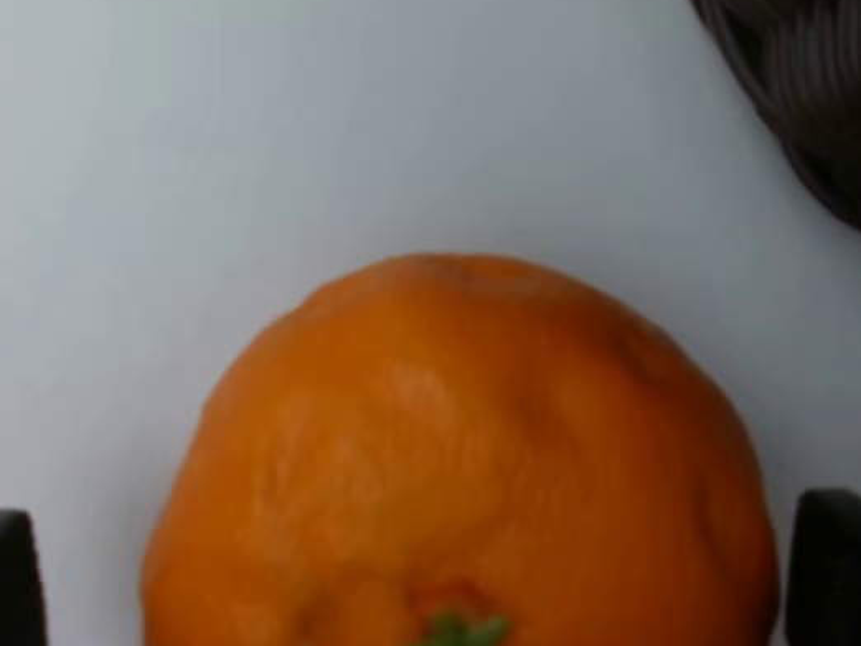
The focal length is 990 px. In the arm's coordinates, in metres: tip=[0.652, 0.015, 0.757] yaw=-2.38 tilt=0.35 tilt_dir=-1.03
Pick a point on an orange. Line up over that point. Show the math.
Orange: pixel (461, 473)
Where the gripper would land: (418, 553)
Offset right in the picture ~ 0.002 m
Offset up in the picture ~ 0.014 m
Picture right, in the arm's axes = (cos(yaw), sin(yaw)) = (cos(-2.38), sin(-2.38)) = (-0.724, -0.690)
Picture up, in the arm's axes = (-sin(yaw), cos(yaw)) = (0.690, -0.724)
Move = offset right * picture right + offset up * picture up = 0.002 * (-0.724, -0.690) + 0.014 * (0.690, -0.724) = (0.008, -0.012) m
Target = tip + move = (0.652, 0.015) + (0.008, -0.012) = (0.660, 0.003) m
Length of the move = sqrt(0.008**2 + (-0.012)**2) = 0.014 m
Lined up already (within 0.02 m)? 0.014 < 0.02, so yes
